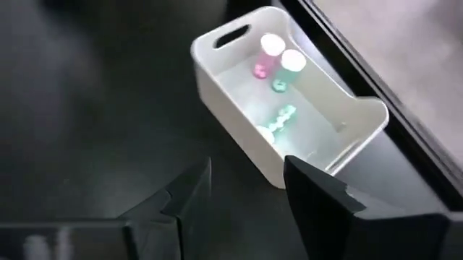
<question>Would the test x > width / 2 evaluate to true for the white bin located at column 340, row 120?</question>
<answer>yes</answer>
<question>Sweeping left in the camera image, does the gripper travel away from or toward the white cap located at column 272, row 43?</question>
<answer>away from</answer>
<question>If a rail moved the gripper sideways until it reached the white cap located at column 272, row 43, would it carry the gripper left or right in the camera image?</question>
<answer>right</answer>
